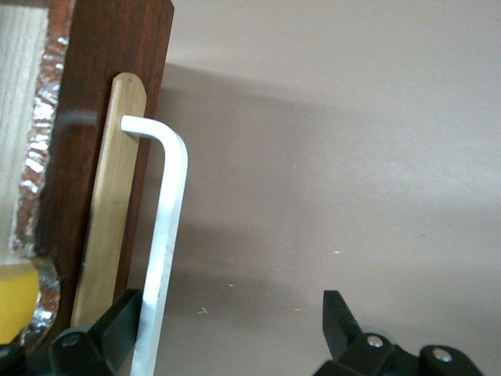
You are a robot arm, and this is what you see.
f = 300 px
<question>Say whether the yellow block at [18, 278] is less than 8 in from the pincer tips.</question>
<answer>yes</answer>
